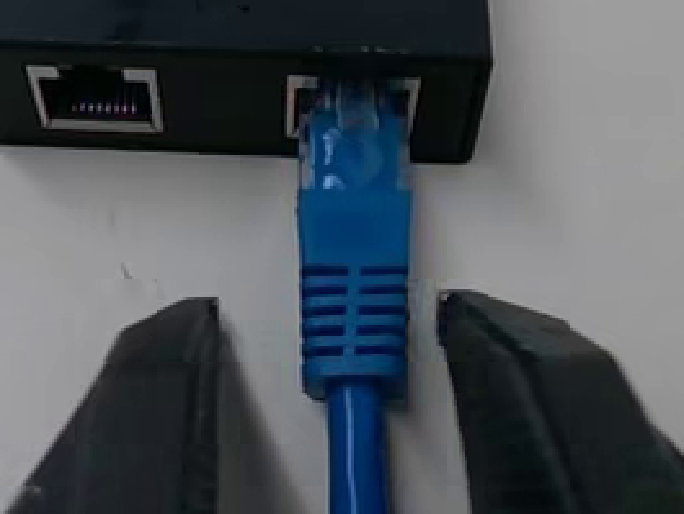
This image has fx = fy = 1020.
Work out how far pixel column 641, row 512 is from the camera's viewpoint. No need to be exact.
Answer:
About 7 cm.
Find the distance between pixel column 29, row 226 and the camera. No need to be exact.
Answer:
About 11 cm.
How far away from the viewer does pixel column 94, row 189 sit? No need to be exact.
Answer:
About 12 cm.
Compute the depth of pixel column 587, row 510 in camera coordinates. No need to be exact.
Answer:
About 7 cm.
If I'm looking through this camera, how far away is pixel column 476, row 112? No need to be exact.
Answer:
About 11 cm.
